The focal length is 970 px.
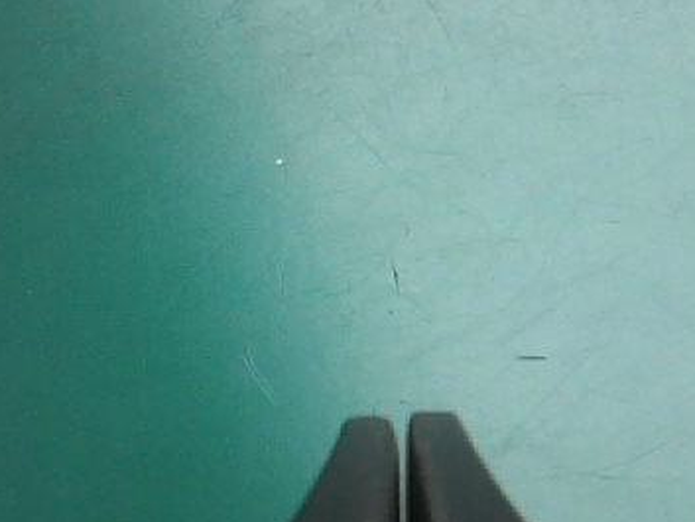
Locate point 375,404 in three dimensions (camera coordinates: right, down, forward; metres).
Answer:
(0.009, 0.045, 0.308)

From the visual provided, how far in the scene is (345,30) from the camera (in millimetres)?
352

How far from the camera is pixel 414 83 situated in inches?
13.47

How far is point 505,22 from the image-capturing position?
1.137 ft

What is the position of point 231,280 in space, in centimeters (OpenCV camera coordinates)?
(-3.8, 0.6, 32.6)

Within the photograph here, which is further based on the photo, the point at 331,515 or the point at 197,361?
the point at 197,361

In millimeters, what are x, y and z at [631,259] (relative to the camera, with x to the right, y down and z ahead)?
(93, -1, 315)

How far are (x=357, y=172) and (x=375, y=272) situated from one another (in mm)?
37

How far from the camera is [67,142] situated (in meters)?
0.35

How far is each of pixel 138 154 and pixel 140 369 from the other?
0.08m

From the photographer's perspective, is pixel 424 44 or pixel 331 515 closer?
pixel 331 515

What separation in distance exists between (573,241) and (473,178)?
0.04 metres

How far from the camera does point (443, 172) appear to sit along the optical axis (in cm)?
33.1

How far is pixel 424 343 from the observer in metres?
0.31

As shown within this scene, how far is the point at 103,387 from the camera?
0.32 metres

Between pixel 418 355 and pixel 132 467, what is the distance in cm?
9.6

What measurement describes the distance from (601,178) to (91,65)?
0.19 m

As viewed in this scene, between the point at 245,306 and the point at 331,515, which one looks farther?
the point at 245,306

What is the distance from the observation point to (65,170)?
0.34 meters

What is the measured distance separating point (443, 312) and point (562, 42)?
108mm

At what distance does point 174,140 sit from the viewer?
344mm
